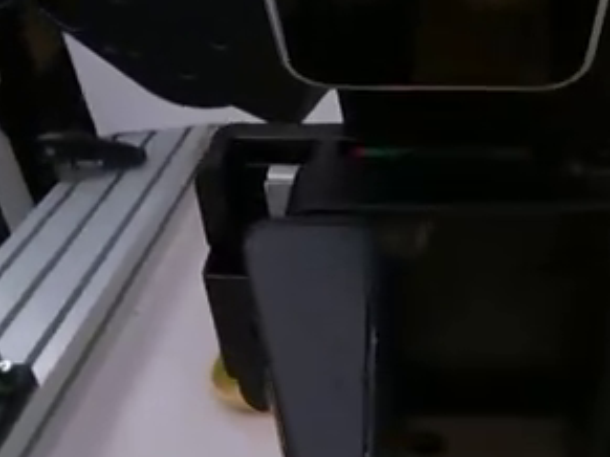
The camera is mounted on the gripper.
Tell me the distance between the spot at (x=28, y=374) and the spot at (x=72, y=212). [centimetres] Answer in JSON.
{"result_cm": 25.4}
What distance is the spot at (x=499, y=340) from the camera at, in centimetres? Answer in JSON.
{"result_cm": 14.1}
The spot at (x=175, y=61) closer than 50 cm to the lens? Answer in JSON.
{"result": true}
